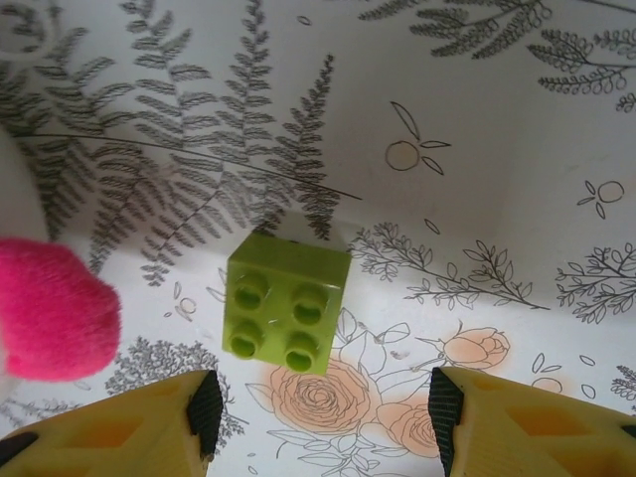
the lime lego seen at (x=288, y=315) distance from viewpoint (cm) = 10.4
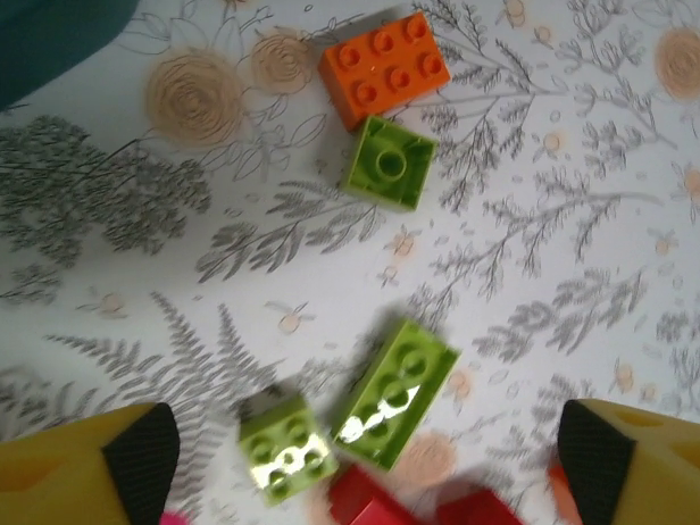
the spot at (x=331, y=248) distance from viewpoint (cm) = 20.2
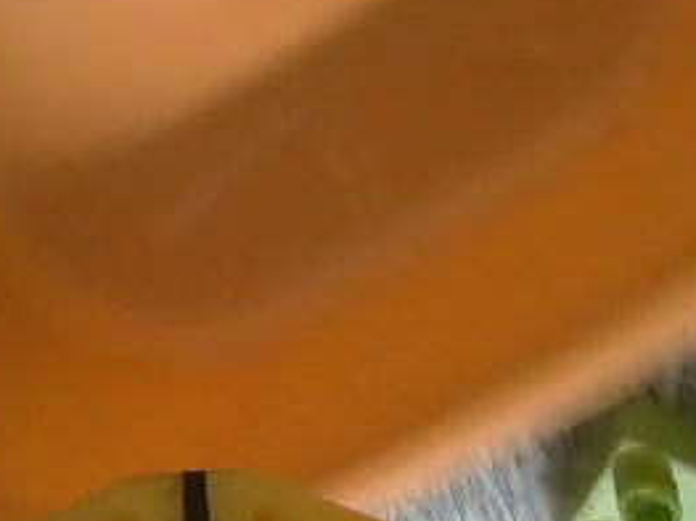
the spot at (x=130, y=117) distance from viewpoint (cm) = 19.3
